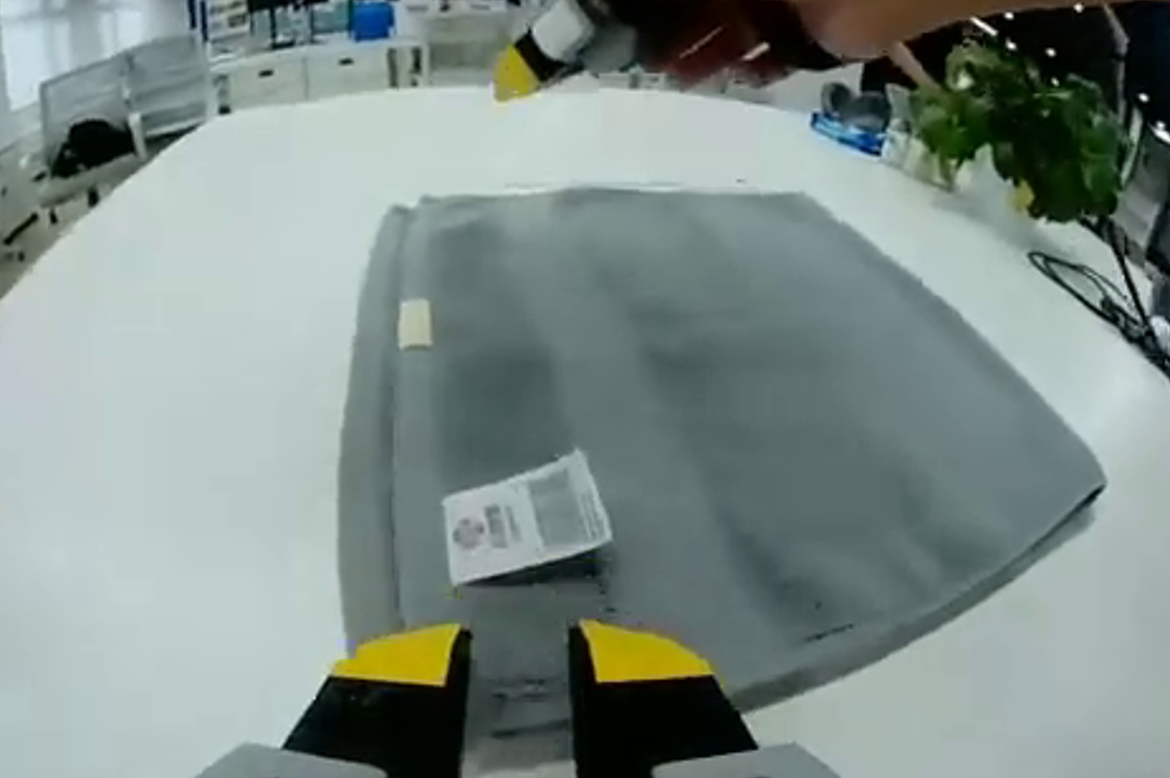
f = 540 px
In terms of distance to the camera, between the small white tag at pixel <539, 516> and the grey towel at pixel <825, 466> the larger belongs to the grey towel.
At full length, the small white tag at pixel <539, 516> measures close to forty-nine millimetres.
